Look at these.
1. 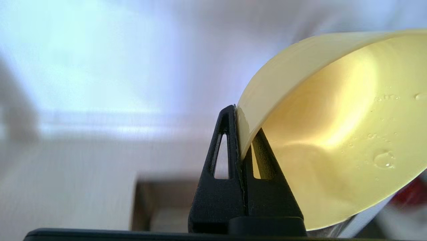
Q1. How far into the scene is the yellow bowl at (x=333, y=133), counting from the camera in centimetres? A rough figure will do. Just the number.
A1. 16

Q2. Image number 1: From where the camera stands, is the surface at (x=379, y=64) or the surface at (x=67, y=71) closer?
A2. surface at (x=379, y=64)

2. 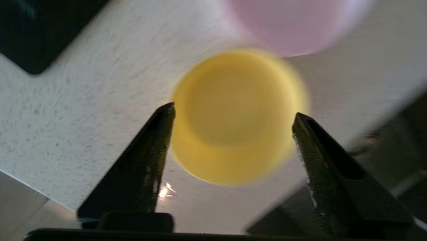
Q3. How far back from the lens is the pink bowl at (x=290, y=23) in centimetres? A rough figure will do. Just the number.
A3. 19

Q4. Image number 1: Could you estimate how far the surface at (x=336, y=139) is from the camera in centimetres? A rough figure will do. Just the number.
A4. 16

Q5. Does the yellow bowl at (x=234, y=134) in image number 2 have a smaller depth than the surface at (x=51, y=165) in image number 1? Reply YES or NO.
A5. YES.

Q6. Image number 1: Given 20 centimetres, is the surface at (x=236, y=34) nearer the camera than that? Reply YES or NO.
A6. NO.

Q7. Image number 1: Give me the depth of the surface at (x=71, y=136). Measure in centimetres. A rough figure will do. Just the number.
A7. 43

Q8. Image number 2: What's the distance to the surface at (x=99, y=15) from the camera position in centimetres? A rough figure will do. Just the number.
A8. 18

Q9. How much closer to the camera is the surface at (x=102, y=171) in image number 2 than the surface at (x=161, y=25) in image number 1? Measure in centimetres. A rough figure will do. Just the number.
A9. 8

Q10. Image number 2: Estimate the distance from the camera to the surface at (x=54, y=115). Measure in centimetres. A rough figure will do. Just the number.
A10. 21

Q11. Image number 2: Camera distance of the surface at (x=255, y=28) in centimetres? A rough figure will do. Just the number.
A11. 18

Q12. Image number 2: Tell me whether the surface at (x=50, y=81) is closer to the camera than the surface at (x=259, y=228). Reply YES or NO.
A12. YES.

